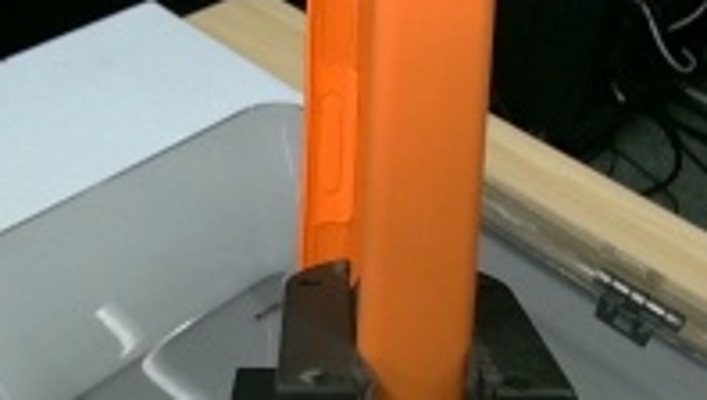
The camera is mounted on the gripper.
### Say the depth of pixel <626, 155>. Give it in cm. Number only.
164

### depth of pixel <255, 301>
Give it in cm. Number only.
37

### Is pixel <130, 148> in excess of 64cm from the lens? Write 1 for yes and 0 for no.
0

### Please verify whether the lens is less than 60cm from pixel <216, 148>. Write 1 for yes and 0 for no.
1

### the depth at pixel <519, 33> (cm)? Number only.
156

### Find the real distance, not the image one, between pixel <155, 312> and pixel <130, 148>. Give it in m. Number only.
0.15

